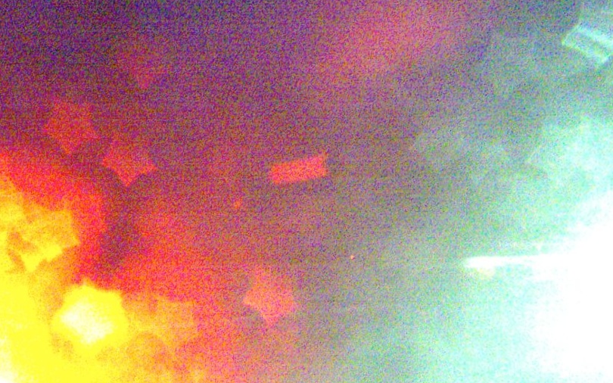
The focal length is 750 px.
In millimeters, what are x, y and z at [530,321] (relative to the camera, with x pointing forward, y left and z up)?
(13554, -3698, -2136)

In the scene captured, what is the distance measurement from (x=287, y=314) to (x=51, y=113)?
20125 mm

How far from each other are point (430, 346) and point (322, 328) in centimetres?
212

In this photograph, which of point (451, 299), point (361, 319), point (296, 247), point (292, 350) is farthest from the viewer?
point (296, 247)

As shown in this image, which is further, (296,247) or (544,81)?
(544,81)

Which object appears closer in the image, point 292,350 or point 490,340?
point 292,350

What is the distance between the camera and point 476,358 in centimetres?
935

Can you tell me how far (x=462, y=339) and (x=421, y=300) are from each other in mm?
6260

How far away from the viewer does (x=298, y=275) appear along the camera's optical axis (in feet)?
95.0

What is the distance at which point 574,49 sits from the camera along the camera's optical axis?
52.9 meters

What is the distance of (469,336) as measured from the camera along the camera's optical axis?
1128cm

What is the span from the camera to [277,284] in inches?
951

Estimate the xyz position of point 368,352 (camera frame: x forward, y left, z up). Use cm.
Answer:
(952, -73, -192)

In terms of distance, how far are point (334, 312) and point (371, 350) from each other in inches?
180

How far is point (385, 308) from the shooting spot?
1499cm

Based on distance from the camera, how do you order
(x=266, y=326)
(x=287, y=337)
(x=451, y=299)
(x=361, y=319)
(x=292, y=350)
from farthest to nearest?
(x=451, y=299) → (x=361, y=319) → (x=266, y=326) → (x=287, y=337) → (x=292, y=350)

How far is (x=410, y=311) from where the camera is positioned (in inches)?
572

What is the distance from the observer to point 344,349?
964 cm

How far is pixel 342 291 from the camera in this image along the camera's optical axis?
19.8 m

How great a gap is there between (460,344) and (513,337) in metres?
1.36

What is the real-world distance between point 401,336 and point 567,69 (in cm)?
4685

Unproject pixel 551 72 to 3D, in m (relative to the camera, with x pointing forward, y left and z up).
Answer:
(51.38, -15.00, 7.08)

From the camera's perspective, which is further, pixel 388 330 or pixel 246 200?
pixel 388 330
